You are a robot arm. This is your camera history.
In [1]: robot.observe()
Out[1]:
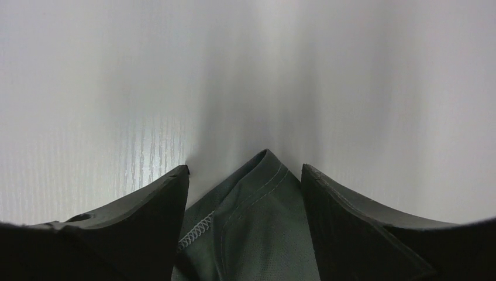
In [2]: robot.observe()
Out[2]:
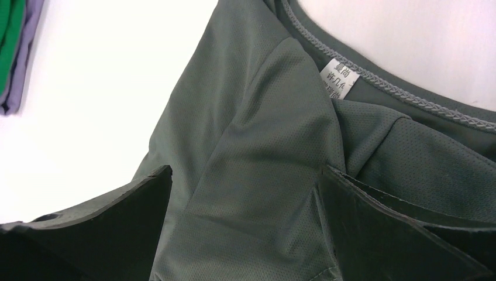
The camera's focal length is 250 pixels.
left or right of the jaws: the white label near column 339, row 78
right
